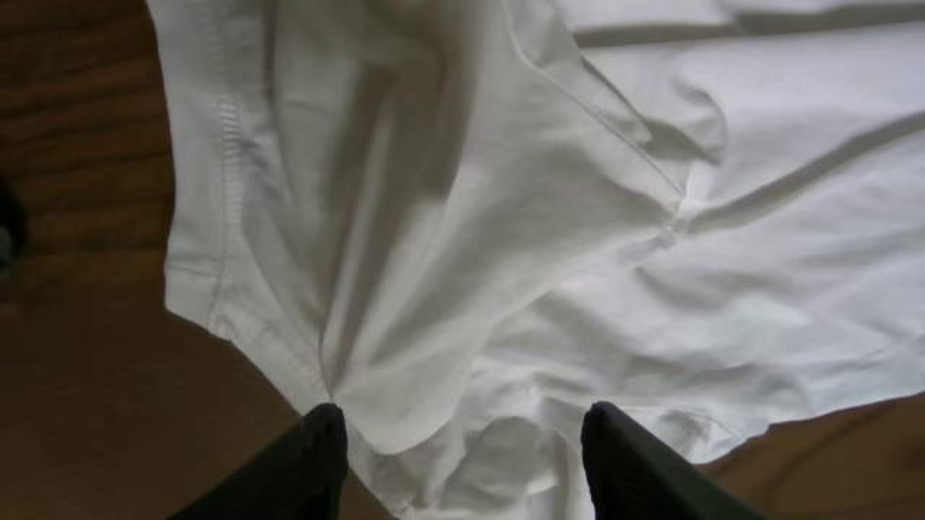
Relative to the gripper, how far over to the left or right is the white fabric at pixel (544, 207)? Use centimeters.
2.8 cm to the right
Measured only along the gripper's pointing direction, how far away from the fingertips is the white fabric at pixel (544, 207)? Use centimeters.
8.8 cm
